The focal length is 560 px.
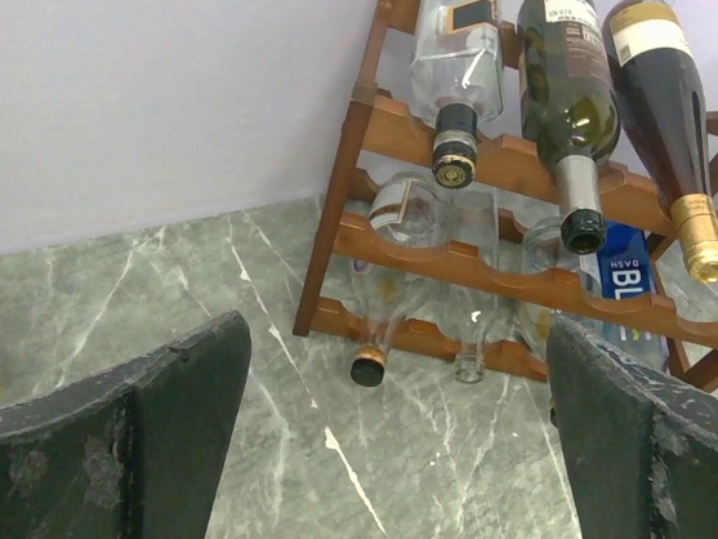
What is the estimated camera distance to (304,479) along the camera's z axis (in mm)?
460

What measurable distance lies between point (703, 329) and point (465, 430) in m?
0.242

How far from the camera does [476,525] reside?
0.462 metres

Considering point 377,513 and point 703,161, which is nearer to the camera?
point 703,161

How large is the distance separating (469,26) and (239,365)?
1.130ft

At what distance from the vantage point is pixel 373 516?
450 millimetres

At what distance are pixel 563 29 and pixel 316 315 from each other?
0.331 meters

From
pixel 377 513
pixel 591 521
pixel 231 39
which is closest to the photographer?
pixel 591 521

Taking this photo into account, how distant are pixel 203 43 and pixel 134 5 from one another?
0.061 meters

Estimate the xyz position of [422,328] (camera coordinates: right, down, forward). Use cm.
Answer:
(6.3, 5.7, 54.2)

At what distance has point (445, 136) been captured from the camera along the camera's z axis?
0.361 metres

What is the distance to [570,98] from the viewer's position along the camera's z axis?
1.291ft

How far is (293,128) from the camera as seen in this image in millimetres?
602

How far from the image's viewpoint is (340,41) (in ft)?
1.813

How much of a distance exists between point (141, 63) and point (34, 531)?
0.475 m

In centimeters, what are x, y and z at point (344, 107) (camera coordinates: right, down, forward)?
(-1.4, -17.8, 61.4)

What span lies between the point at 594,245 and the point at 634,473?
28.8 centimetres

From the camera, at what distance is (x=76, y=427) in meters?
0.080

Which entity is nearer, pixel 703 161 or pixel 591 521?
pixel 591 521

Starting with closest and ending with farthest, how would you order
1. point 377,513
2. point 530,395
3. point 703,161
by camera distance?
point 703,161
point 377,513
point 530,395

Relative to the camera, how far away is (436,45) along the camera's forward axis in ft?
1.305

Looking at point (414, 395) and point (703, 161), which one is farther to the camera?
point (414, 395)

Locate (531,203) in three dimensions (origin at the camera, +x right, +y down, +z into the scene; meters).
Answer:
(0.225, -0.086, 0.702)
